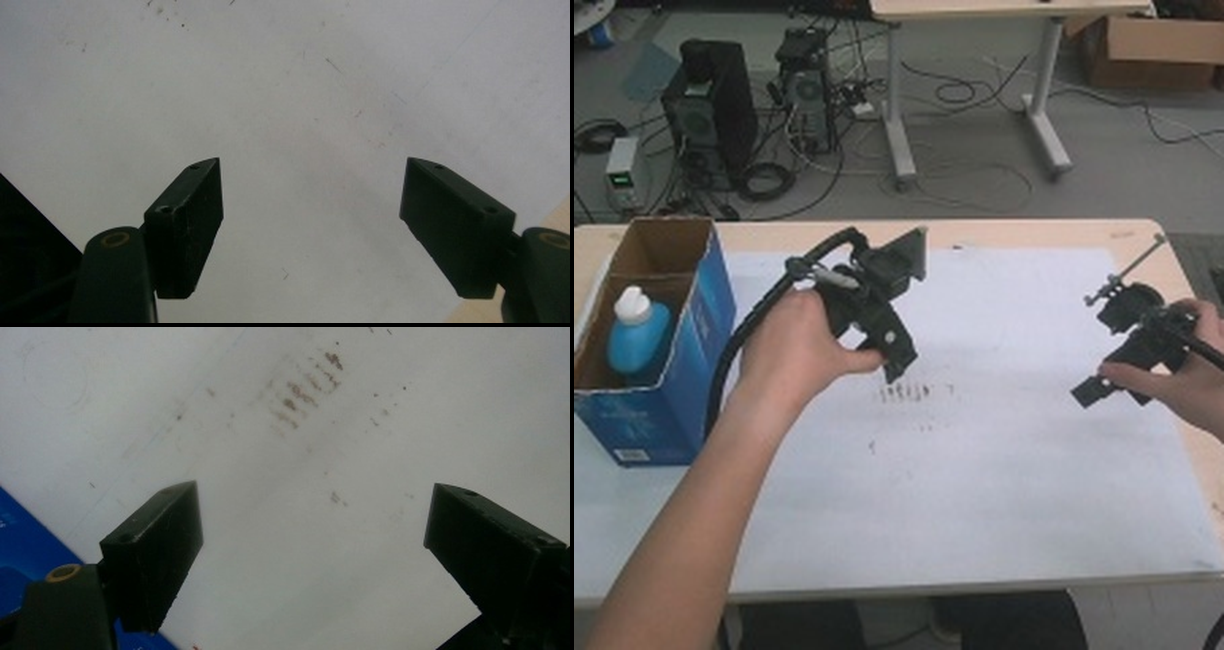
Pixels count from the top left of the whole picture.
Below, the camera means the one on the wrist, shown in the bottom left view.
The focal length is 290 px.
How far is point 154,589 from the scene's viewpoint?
74mm

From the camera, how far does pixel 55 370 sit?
0.734ft

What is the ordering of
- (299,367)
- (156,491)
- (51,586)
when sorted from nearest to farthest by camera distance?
(51,586) < (299,367) < (156,491)

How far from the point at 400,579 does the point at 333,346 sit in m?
0.192

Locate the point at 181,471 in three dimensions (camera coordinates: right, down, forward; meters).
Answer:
(-0.082, -0.013, 0.233)

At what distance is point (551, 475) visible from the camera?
0.222 m

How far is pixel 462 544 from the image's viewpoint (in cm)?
8.5

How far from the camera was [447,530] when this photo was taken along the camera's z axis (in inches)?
3.62

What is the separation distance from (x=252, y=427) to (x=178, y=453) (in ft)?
0.210

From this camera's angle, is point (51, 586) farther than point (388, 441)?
No

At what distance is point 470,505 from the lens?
8.2 cm

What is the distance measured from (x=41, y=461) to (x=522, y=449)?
14.97 inches

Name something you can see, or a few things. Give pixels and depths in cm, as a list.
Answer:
- blue box [26,534]: 22.8 cm

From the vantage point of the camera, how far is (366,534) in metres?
0.236

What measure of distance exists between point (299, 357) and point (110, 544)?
7.56 inches

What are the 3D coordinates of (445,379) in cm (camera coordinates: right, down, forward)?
(11.9, -8.0, 21.3)

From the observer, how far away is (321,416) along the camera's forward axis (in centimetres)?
22.1

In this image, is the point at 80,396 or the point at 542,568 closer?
the point at 542,568
